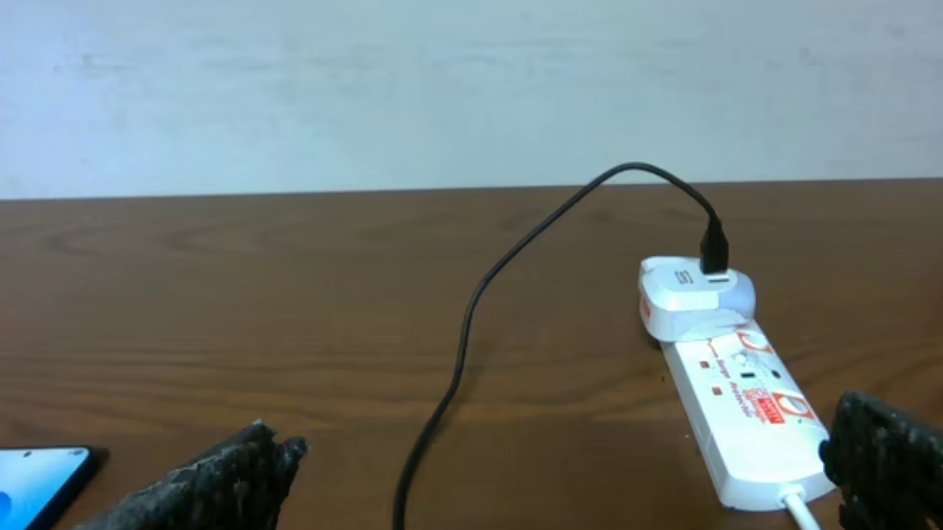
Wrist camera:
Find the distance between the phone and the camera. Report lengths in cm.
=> about 28.7 centimetres
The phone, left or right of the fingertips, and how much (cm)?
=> 25.9 centimetres to the left
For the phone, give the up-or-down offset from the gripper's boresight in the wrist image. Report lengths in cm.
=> 15.1 centimetres down
